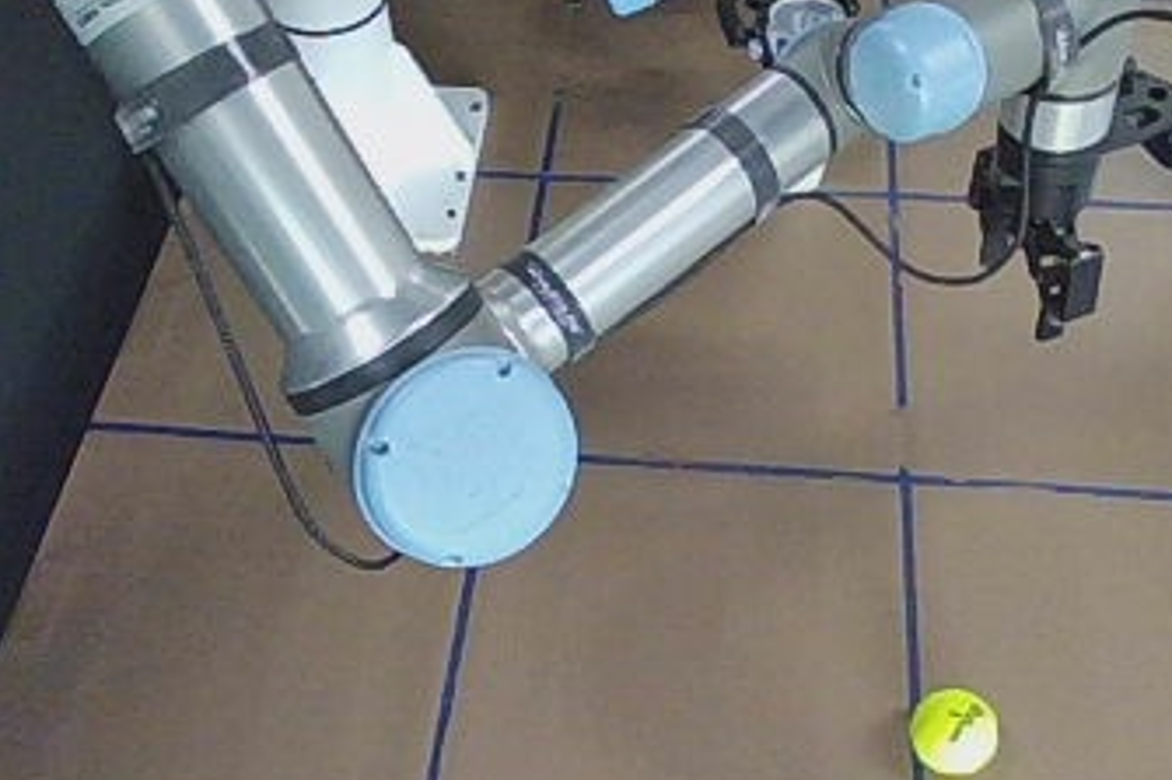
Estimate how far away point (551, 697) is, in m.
1.102
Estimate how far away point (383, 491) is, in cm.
63.4
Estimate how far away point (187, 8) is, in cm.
58.4
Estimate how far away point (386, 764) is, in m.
1.069
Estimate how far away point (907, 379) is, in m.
1.308
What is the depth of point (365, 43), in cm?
129.8
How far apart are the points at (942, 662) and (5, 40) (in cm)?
103.1
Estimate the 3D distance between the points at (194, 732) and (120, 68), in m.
0.646
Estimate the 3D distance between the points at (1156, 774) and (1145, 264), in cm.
60.7
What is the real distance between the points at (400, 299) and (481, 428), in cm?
7.6
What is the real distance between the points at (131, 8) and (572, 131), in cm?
97.5
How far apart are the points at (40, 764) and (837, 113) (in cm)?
81.5
